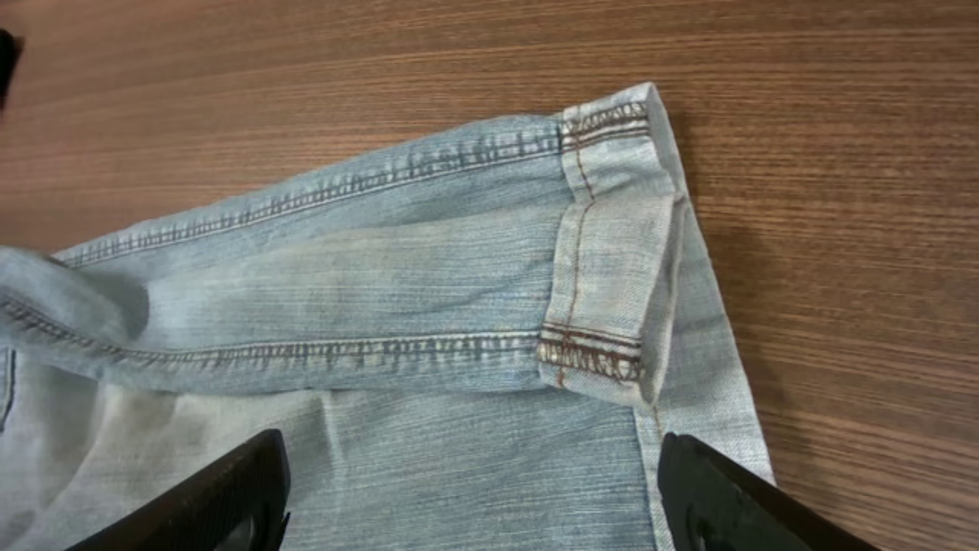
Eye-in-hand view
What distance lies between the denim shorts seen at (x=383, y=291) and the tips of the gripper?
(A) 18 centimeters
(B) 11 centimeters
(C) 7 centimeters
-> (B) 11 centimeters
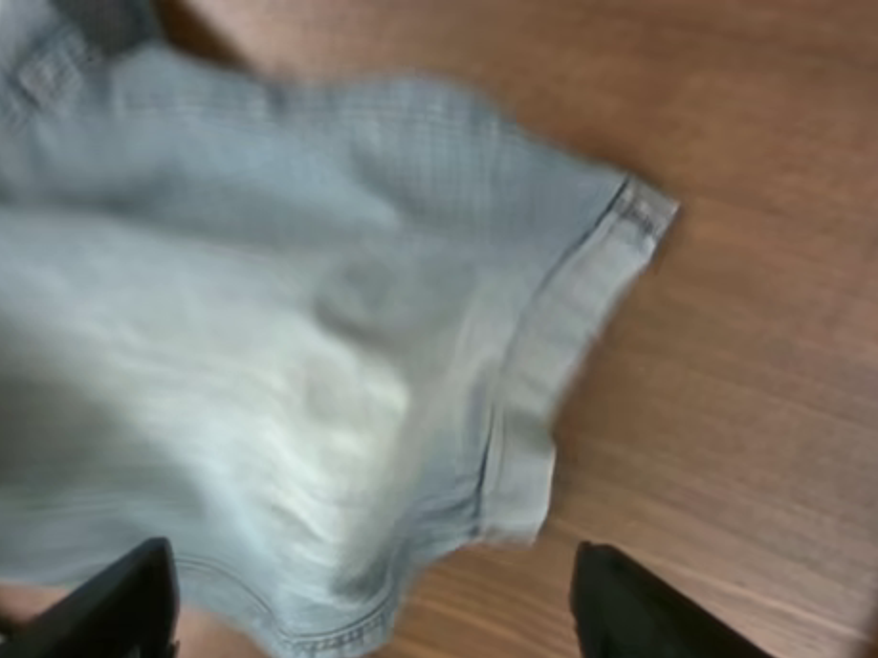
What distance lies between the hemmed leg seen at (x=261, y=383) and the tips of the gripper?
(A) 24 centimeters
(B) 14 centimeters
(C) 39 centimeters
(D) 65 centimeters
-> (A) 24 centimeters
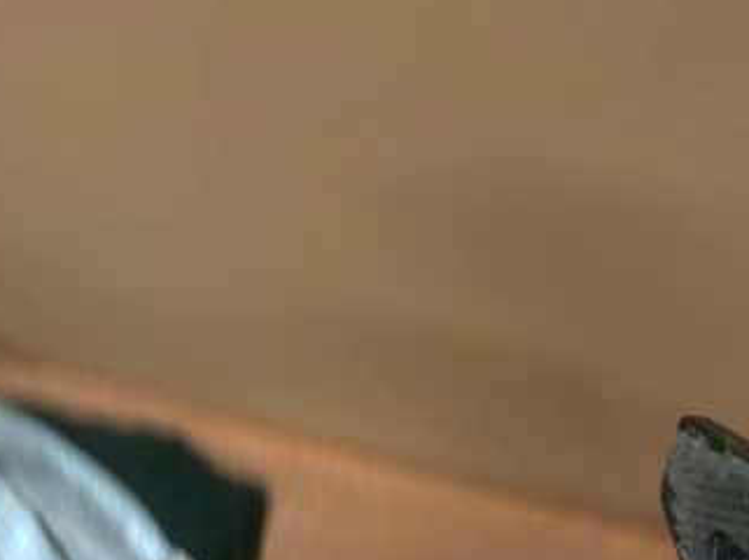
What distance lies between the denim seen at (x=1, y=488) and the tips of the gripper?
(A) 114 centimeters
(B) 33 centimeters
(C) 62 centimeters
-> (B) 33 centimeters
